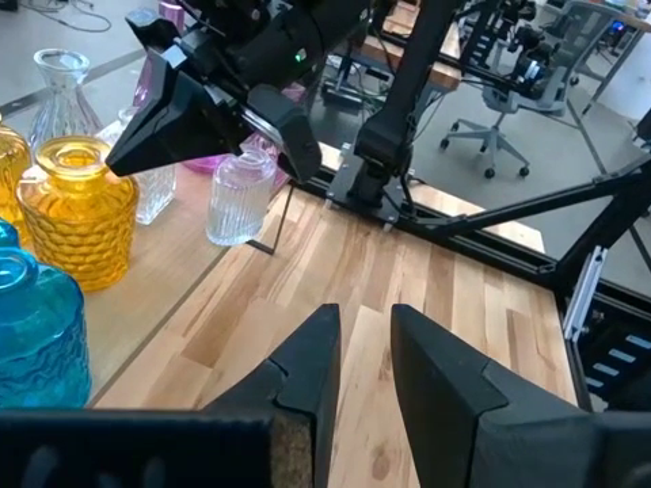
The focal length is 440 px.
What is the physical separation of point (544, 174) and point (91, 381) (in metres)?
3.62

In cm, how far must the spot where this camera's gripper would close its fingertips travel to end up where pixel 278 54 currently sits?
22.2

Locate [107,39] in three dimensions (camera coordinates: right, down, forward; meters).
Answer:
(-1.466, -1.376, 2.966)

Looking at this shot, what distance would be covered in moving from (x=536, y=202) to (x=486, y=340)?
227 millimetres

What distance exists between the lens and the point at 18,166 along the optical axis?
30.6 cm

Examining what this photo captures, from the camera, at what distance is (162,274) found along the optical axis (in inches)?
13.96

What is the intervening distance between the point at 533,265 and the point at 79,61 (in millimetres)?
725

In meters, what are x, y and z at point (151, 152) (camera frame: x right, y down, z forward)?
(-0.109, -0.057, 0.276)

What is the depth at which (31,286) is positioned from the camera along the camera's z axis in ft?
0.66

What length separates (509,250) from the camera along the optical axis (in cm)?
77.6

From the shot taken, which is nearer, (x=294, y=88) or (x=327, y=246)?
(x=294, y=88)

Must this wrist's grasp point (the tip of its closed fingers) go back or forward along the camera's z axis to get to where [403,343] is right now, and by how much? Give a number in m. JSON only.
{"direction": "back", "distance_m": 0.019}

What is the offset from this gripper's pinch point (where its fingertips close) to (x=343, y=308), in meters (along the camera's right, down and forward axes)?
(0.013, 0.066, 0.476)

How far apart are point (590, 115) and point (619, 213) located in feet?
16.55

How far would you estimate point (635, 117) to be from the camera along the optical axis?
15.917 ft

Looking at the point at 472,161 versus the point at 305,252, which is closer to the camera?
the point at 305,252

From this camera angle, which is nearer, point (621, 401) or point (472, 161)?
point (621, 401)

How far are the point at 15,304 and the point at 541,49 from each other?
67.66 inches

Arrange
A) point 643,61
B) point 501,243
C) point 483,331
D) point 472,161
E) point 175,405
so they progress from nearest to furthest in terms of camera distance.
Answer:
point 175,405 → point 483,331 → point 501,243 → point 472,161 → point 643,61

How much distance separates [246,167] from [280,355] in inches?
12.48

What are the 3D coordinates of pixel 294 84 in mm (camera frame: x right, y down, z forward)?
(-22, -115, 317)

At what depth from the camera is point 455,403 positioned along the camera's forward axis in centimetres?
6.6

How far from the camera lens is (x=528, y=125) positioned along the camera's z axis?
13.483ft

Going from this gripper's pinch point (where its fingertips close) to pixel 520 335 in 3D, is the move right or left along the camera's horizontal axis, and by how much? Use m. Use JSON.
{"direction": "right", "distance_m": 0.277}

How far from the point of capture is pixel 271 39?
0.889ft

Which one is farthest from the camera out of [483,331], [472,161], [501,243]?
[472,161]

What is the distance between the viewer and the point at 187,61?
0.28 m
